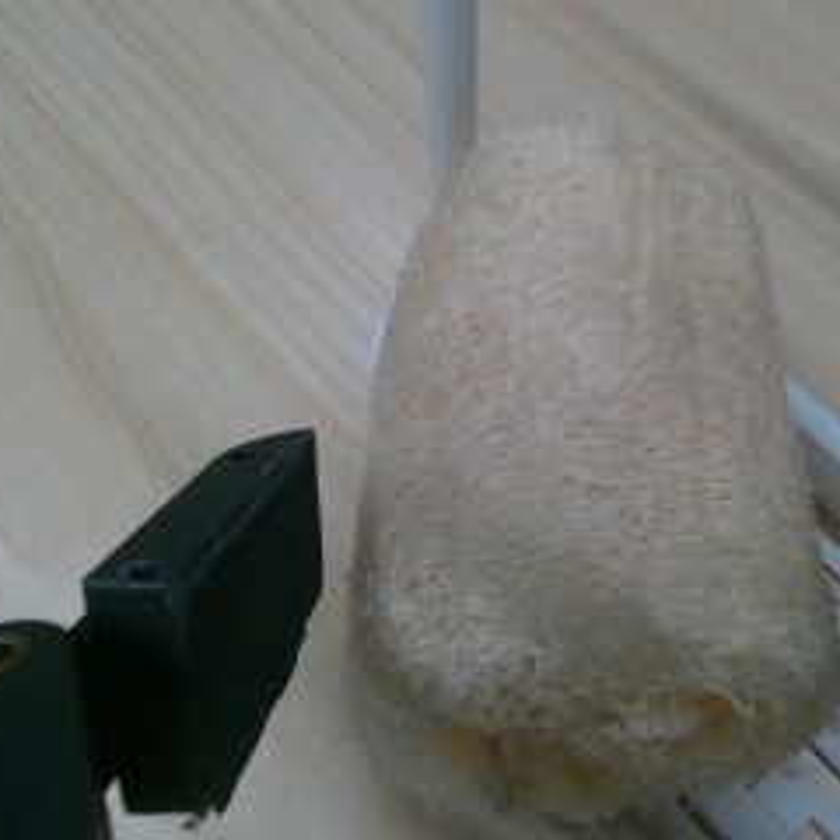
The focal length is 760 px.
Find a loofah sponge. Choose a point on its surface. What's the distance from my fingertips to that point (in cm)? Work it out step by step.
Where the fingertips would meet: at (580, 464), depth ≈ 11.2 cm
Loofah sponge: at (600, 659), depth ≈ 7.8 cm
Ahead = object depth − fingertip depth = 7.8 − 11.2 = -3.4 cm
Right of the fingertips ≈ -0.1 cm
Down from the fingertips ≈ 1.8 cm
Total distance = √(ahead² + right² + down²) = √((-3.4)² + (-0.1)² + 1.8²) = 3.8 cm
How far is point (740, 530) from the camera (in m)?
0.082
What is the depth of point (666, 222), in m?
0.101
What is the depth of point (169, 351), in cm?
15.8
